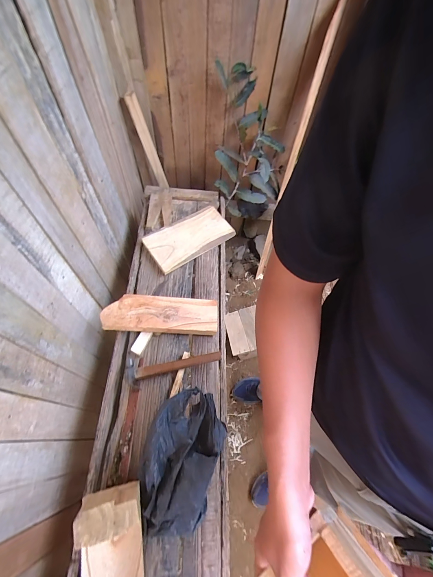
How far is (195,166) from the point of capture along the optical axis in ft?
4.364

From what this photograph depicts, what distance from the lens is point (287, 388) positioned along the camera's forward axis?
12.07 inches

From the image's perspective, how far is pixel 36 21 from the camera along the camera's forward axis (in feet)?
1.757

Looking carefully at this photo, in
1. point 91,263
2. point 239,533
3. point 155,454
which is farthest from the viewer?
point 239,533

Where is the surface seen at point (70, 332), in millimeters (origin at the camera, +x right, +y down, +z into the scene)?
(-409, 122, 720)

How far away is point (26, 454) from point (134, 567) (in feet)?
1.059

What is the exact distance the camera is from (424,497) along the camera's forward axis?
0.267 metres

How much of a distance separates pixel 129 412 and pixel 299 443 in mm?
554

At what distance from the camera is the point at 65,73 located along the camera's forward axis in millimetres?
648

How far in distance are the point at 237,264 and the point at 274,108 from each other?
85.4 cm

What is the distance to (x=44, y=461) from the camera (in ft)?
2.052

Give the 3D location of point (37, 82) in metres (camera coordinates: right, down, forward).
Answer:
(-0.389, -0.447, 0.559)

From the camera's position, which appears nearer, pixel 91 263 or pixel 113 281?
pixel 91 263

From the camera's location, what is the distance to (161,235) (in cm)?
96.5

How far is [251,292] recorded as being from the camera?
154.9 centimetres

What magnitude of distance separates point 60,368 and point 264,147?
117.1cm

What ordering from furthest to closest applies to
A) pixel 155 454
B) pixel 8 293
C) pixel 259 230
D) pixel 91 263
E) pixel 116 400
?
pixel 259 230
pixel 91 263
pixel 116 400
pixel 155 454
pixel 8 293

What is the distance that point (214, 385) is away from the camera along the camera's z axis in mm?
755

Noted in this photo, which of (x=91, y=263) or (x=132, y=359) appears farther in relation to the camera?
(x=91, y=263)

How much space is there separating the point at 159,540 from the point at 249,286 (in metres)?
1.210

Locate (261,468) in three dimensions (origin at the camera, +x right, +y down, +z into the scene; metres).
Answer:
(0.201, 0.797, 1.143)

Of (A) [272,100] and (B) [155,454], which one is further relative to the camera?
(A) [272,100]

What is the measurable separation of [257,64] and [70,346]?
111.8 cm
